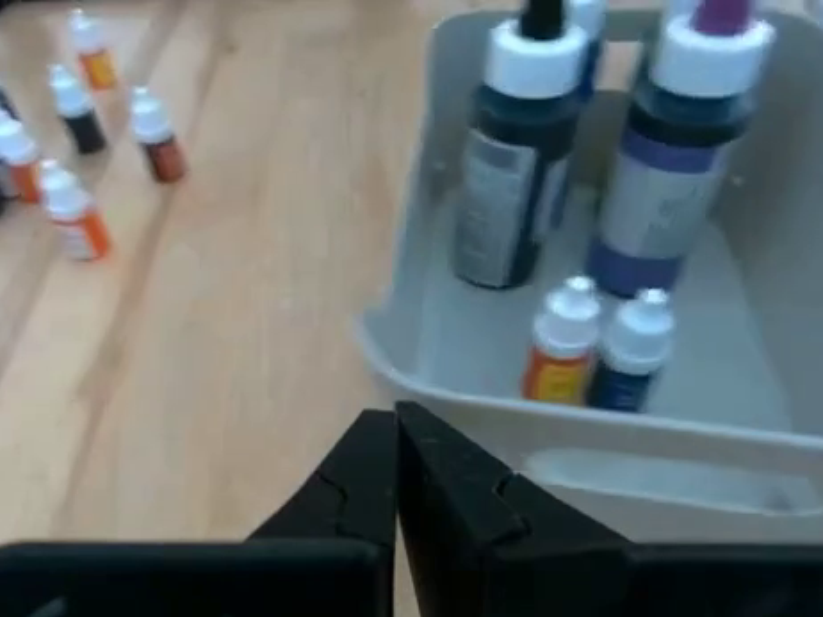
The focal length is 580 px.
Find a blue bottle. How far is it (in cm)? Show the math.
Location: (688, 113)
Opposite edges: (625, 128), (725, 161)
Span in pixels = sqrt((725 - 625)**2 + (161 - 128)**2) = 105 px
Actual span ~ 3.2 cm
Depth = focal length * actual span / span in pixels = 580 * 3.2 / 105 = 17.7 cm
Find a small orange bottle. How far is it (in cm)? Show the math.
Location: (68, 202)
Opposite edges: (48, 161), (95, 259)
Span in pixels = sqrt((95 - 48)**2 + (259 - 161)**2) = 109 px
Actual span ~ 4.8 cm
Depth = focal length * actual span / span in pixels = 580 * 4.8 / 109 = 25.5 cm
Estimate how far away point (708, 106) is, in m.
0.171
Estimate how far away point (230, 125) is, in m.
0.350
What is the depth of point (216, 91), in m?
0.383
